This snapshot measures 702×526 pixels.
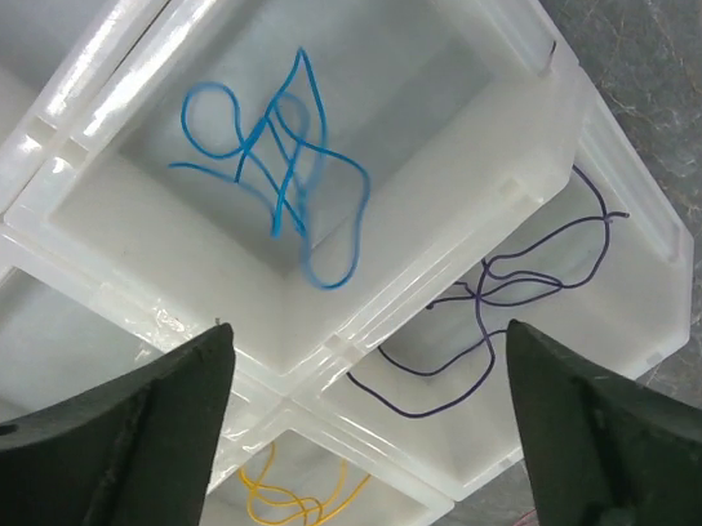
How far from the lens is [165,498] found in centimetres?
10.3

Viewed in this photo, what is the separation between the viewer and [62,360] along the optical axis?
0.283 m

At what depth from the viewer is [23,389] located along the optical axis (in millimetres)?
290

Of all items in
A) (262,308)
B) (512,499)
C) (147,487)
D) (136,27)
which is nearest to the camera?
(147,487)

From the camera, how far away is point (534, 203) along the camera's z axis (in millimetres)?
181

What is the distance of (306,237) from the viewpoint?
263 millimetres

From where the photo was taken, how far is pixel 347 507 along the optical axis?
12.03 inches

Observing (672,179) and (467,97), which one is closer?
(467,97)

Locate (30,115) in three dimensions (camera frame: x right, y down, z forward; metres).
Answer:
(-0.093, -0.043, 0.151)

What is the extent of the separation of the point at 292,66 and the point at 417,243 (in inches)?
3.91

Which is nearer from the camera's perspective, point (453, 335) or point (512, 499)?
point (453, 335)

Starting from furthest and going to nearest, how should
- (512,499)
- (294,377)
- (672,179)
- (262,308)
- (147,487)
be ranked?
(512,499) > (672,179) > (262,308) > (294,377) > (147,487)

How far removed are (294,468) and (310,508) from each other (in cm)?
2.9

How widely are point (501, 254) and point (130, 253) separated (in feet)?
0.614

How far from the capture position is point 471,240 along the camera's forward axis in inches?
7.30

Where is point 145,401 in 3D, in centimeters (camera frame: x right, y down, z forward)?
(-3.8, 2.6, 9.4)

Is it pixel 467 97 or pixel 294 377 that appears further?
pixel 467 97

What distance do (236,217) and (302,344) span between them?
0.083 meters

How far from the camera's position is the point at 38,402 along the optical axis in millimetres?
295

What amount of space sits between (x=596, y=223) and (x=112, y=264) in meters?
0.233

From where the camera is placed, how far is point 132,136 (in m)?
0.230

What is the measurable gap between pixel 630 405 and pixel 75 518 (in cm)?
9.0

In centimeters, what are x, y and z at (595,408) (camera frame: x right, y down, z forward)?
(4.4, 2.6, 8.8)
